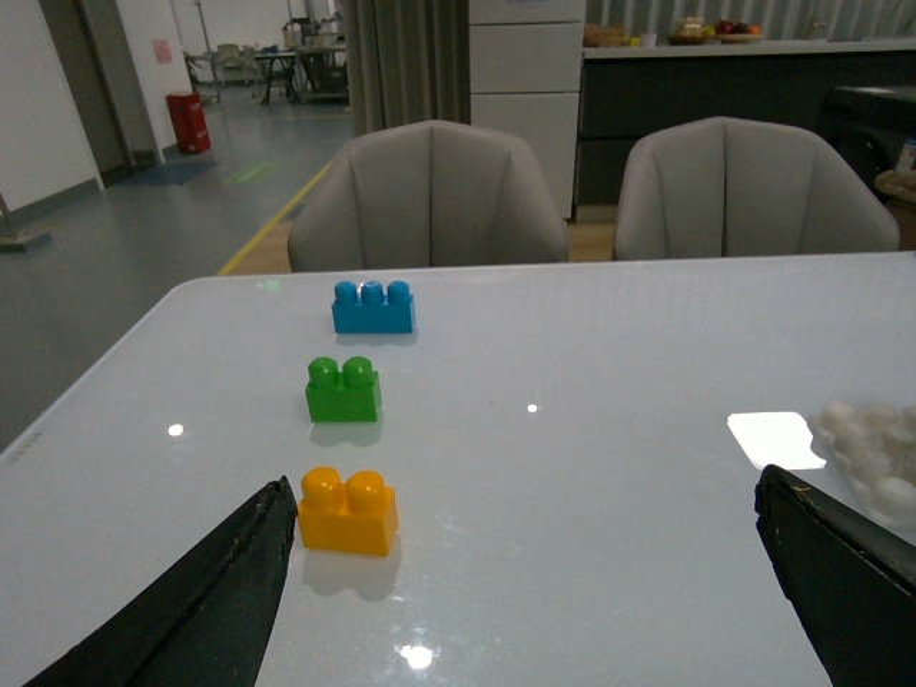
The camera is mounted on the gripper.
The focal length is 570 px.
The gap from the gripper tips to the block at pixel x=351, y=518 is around 31.7 cm.
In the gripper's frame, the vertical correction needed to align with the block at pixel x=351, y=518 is 22.6 cm down.
